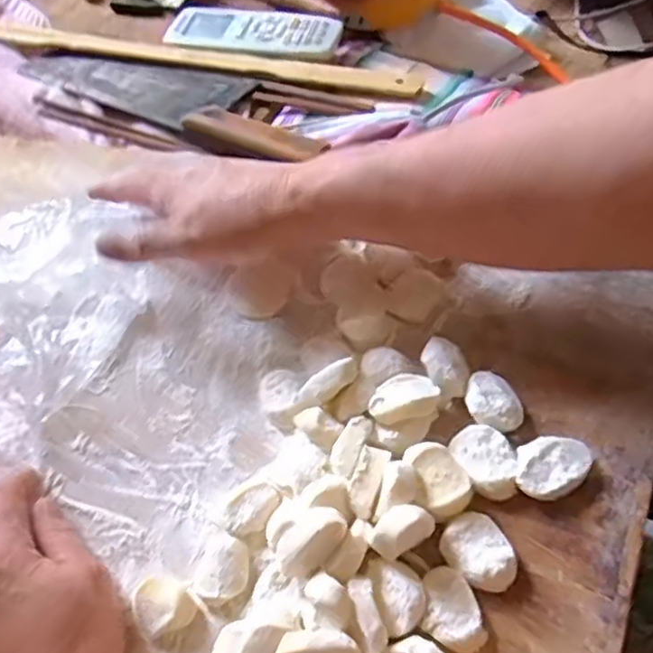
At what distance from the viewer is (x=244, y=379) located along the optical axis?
1.238ft

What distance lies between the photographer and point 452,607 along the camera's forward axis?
0.278 metres

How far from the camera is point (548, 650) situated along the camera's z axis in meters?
0.271

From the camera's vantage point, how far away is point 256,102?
588 mm

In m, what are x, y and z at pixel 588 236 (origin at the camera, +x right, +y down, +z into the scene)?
(0.107, -0.037, 0.285)

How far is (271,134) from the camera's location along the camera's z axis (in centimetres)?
52.2

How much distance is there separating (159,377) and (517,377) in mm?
198

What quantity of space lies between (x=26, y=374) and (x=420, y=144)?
0.272 meters

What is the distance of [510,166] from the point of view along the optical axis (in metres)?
0.282

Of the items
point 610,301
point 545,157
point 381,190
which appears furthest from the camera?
point 610,301

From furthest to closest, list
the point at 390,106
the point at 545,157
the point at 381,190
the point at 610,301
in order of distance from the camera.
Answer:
the point at 390,106, the point at 610,301, the point at 381,190, the point at 545,157

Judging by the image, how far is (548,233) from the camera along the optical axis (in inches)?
11.47

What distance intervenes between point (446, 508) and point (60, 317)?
0.270 metres

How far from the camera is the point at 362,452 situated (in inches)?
12.14

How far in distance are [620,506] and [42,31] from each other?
0.628m

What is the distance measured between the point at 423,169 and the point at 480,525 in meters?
0.156

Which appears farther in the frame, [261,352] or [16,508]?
[261,352]

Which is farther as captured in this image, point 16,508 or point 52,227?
point 52,227

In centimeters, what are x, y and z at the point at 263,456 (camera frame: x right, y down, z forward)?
(-3.3, 6.7, 34.8)

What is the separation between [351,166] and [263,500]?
163 millimetres

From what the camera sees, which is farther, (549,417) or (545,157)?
(549,417)

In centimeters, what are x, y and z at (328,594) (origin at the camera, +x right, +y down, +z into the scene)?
(0.1, 11.0, 27.4)

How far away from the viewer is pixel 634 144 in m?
0.257
